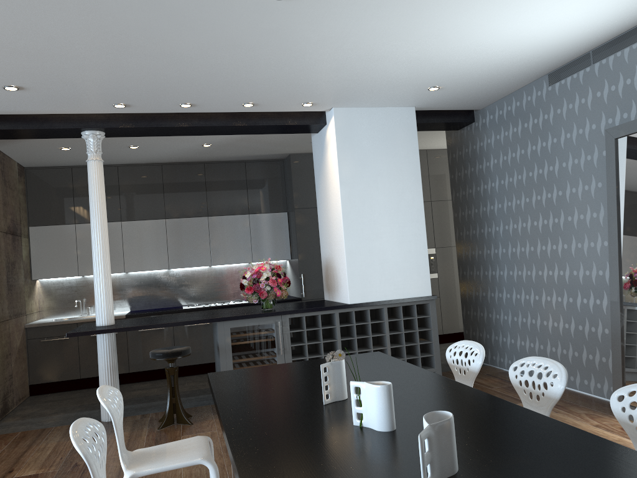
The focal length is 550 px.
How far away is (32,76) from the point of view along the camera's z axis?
167 inches

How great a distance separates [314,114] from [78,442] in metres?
4.59

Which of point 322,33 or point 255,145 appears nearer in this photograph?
point 322,33

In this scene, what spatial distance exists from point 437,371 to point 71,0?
478 centimetres

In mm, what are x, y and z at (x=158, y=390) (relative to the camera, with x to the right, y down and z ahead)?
(-1937, 1839, 6698)

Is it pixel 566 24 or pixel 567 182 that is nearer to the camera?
pixel 566 24

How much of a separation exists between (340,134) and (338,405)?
3750 millimetres

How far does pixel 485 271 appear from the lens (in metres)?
6.51

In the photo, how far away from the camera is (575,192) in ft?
16.3

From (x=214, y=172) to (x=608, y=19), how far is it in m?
5.49

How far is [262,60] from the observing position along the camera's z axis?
14.1ft

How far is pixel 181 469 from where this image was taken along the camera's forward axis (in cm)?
394

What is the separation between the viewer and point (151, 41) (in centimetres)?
379

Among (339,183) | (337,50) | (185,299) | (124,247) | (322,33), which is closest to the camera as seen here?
(322,33)

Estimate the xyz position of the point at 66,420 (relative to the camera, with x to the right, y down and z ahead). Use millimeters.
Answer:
(-2565, 1844, 5610)

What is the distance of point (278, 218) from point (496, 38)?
4.67m

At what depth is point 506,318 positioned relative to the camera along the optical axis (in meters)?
6.17

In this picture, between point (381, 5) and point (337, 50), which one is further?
point (337, 50)

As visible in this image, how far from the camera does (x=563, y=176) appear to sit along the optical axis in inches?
201

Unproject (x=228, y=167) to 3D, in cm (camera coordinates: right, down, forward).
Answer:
(-133, -105, 815)

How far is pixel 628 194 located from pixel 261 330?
346 cm

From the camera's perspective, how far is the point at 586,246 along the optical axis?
16.0 feet

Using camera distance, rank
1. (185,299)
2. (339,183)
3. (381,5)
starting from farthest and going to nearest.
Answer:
1. (185,299)
2. (339,183)
3. (381,5)
